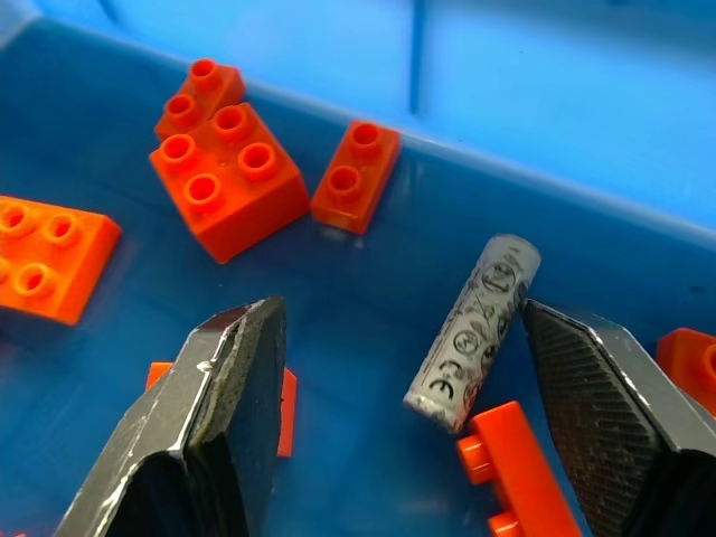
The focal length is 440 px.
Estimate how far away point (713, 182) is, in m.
0.106
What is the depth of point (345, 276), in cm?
11.9
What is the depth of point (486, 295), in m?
0.103
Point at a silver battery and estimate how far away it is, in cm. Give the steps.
Pixel: (472, 331)
Opposite edges: (431, 416), (521, 237)
Size in the image = sqrt((521 - 431)^2 + (416 - 237)^2) = 200 px
Physical size: about 4.7 cm
Depth = focal length * physical size / size in the image = 440 * 4.7 / 200 = 10.3 cm
